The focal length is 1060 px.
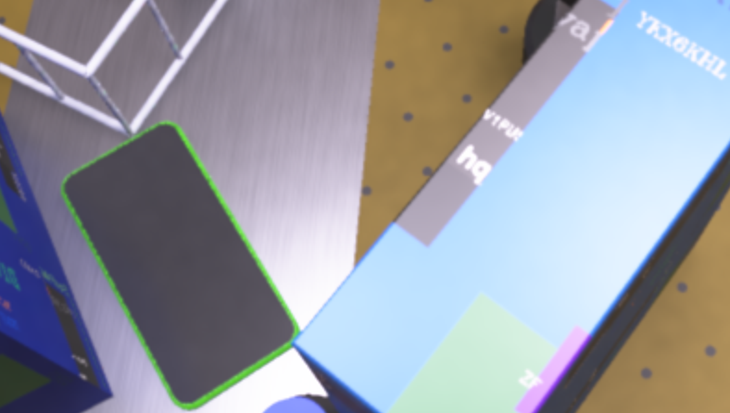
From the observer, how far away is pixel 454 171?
0.26 metres

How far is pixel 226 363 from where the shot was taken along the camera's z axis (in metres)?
0.53

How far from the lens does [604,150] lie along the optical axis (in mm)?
255

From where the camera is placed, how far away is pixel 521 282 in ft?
0.81

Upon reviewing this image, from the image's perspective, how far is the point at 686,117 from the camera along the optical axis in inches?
10.09

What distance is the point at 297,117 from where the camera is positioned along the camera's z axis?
1.917 ft

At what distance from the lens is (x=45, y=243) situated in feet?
1.82
